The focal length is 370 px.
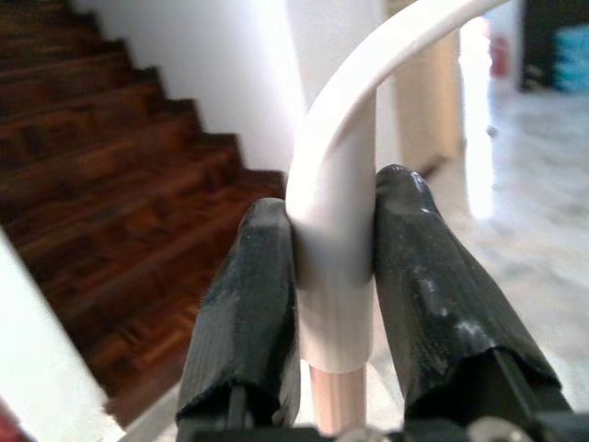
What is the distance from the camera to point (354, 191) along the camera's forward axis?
0.078 metres

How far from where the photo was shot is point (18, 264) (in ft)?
2.522

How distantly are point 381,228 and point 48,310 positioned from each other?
939mm

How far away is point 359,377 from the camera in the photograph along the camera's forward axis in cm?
11.1

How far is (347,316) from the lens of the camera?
9.2 centimetres

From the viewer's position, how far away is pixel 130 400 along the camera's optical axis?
890 mm

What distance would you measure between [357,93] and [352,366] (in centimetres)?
7.3

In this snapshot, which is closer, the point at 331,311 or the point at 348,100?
the point at 348,100

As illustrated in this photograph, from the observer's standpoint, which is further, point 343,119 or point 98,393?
point 98,393

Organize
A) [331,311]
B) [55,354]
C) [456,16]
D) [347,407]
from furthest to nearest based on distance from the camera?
[55,354] → [347,407] → [331,311] → [456,16]

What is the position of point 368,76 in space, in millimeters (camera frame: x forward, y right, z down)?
(67, 13, -25)

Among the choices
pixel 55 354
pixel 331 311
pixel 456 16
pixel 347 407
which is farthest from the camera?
pixel 55 354

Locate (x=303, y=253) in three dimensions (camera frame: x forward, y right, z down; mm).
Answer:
(85, 2, 9)

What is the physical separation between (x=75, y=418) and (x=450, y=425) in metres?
1.026

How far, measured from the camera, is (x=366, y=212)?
81 millimetres

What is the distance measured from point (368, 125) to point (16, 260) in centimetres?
91.5

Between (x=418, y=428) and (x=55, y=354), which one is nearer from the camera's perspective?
(x=418, y=428)

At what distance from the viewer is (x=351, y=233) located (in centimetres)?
8.1

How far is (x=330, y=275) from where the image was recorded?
8.6 centimetres

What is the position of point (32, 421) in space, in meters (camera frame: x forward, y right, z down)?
(0.795, -0.565, 0.445)

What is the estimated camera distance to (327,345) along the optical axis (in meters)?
0.097

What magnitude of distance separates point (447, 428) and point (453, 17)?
0.237 feet
